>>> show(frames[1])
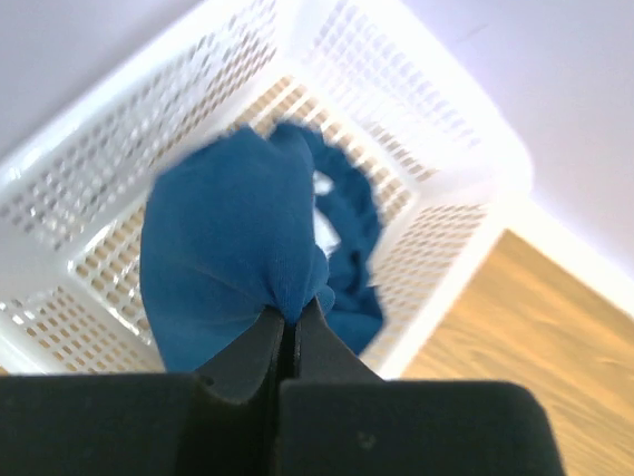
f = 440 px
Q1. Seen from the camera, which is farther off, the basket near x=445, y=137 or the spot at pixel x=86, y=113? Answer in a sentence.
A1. In this photo, of the basket near x=445, y=137 and the spot at pixel x=86, y=113, the more distant one is the basket near x=445, y=137.

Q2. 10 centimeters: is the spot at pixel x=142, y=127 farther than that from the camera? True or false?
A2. true

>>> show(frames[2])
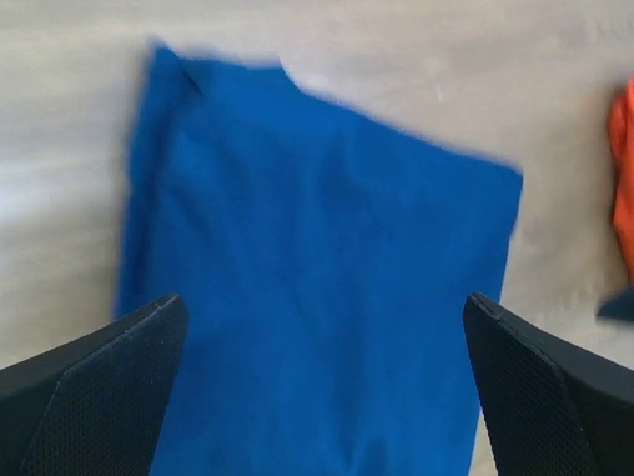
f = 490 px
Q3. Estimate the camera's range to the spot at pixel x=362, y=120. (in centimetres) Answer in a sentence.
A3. The z-distance from the camera to the spot at pixel x=362, y=120 is 29 centimeters.

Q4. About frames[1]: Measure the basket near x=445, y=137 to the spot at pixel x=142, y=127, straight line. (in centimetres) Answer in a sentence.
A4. The direct distance between the basket near x=445, y=137 and the spot at pixel x=142, y=127 works out to 24 centimeters.

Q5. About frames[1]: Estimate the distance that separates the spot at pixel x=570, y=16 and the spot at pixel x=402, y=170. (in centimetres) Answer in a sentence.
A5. As the crow flies, the spot at pixel x=570, y=16 to the spot at pixel x=402, y=170 is 18 centimeters.

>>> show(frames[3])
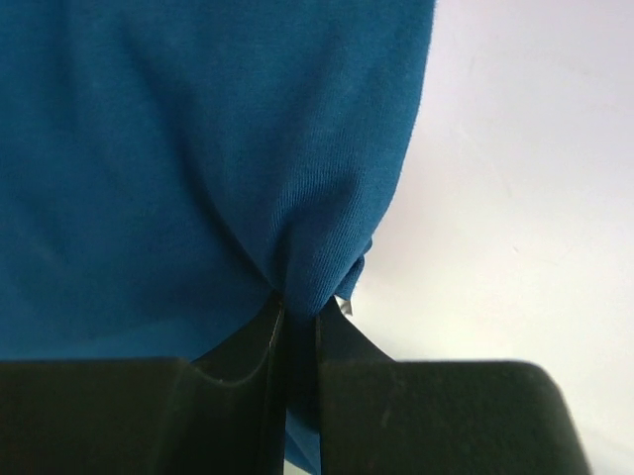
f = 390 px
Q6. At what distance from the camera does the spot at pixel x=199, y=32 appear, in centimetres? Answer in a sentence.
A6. The spot at pixel x=199, y=32 sits 14 centimeters from the camera.

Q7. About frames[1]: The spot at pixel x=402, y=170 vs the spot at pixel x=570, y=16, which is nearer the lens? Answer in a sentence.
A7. From the camera's viewpoint, the closer of the spot at pixel x=402, y=170 and the spot at pixel x=570, y=16 is the spot at pixel x=570, y=16.

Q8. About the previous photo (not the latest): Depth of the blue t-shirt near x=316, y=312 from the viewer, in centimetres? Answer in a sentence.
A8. The picture puts the blue t-shirt near x=316, y=312 at a depth of 26 centimeters.

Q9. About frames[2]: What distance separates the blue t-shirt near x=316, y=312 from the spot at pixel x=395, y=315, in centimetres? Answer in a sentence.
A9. The straight-line distance between the blue t-shirt near x=316, y=312 and the spot at pixel x=395, y=315 is 5 centimeters.

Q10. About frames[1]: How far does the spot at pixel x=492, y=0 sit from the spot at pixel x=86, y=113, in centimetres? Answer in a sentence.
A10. Measured in 3D, the distance from the spot at pixel x=86, y=113 to the spot at pixel x=492, y=0 is 27 centimeters.

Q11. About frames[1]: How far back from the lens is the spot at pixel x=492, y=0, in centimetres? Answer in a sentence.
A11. The spot at pixel x=492, y=0 is at a depth of 30 centimeters.

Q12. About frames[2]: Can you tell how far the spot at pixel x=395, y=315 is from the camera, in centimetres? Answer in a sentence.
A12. Relative to the camera, the spot at pixel x=395, y=315 sits at a depth of 29 centimeters.

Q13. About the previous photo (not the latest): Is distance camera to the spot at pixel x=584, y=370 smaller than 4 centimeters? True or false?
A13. false

